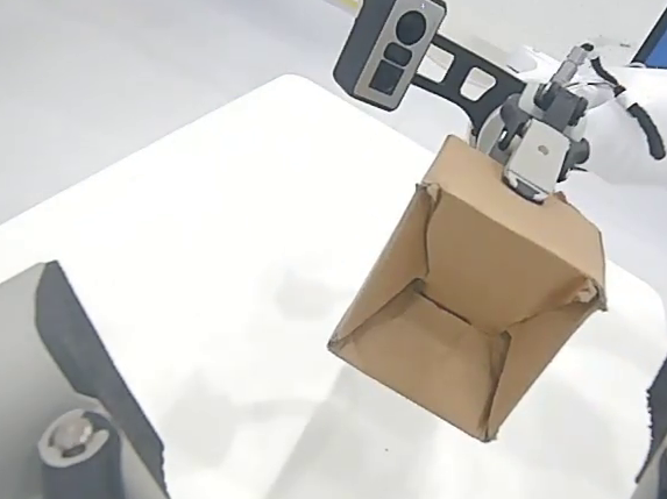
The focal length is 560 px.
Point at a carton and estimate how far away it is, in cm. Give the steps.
Pixel: (494, 283)
Edge pixels: (388, 241), (565, 344)
Apparent size = √((565 - 388)² + (344 - 241)²) = 205 px
True size ≈ 7.4 cm
Depth = focal length × true size / apparent size = 560 × 7.4 / 205 = 20.2 cm
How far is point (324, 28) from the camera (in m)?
2.600
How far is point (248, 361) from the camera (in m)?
0.400
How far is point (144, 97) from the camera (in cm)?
164.7
